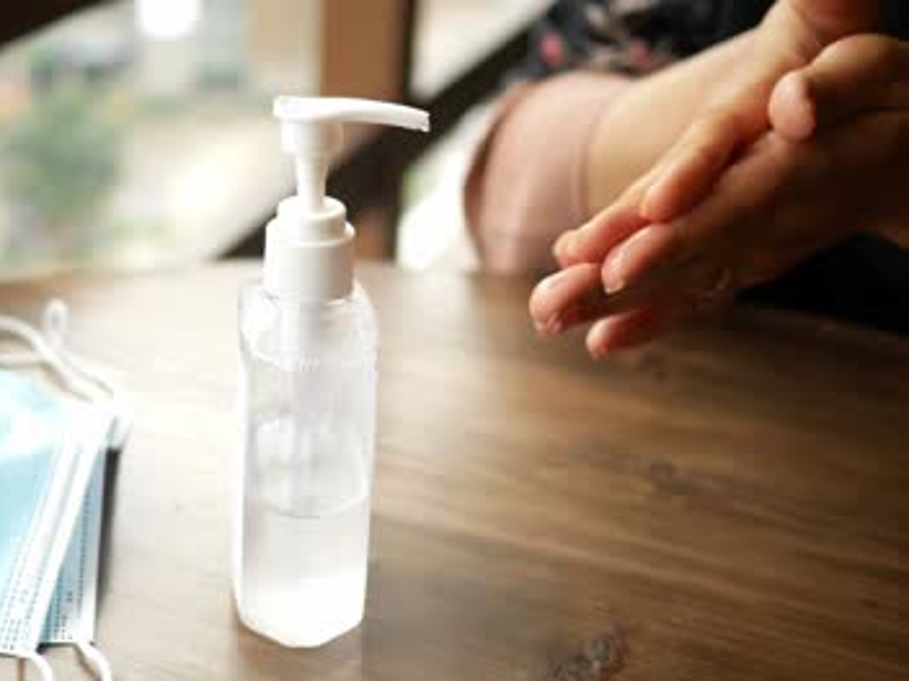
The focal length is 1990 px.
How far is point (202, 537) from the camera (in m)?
0.645
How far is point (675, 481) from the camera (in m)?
0.682
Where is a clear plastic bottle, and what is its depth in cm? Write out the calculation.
Location: (306, 398)
Edges: (295, 646), (326, 99)
Size in pixels = √((326 − 295)² + (646 − 99)²) = 548 px
Actual size ≈ 16.6 cm
Depth = focal length × actual size ÷ size in pixels = 1990 × 16.6 ÷ 548 = 60.3 cm
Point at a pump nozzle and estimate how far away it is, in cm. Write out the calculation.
Location: (311, 210)
Edges: (303, 341), (342, 99)
Size in pixels = √((342 − 303)² + (341 − 99)²) = 245 px
Actual size ≈ 6.9 cm
Depth = focal length × actual size ÷ size in pixels = 1990 × 6.9 ÷ 245 = 56.0 cm
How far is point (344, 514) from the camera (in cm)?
60.5
